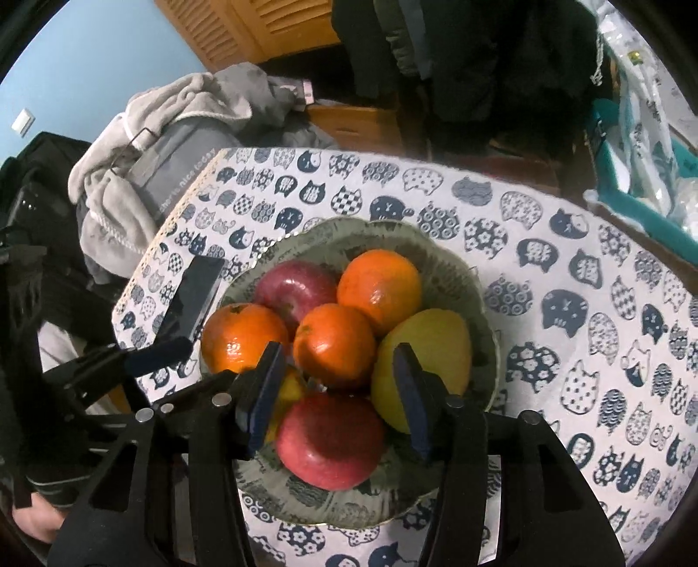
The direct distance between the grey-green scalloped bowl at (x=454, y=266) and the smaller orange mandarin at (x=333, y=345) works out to 9.6 centimetres.
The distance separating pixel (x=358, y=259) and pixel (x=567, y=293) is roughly 16.9 centimetres.
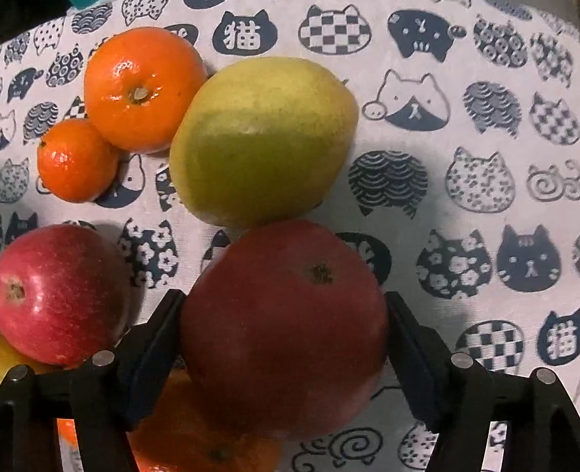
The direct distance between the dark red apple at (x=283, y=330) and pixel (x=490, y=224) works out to 12.4 centimetres.
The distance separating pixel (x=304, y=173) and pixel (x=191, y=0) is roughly 16.0 centimetres.
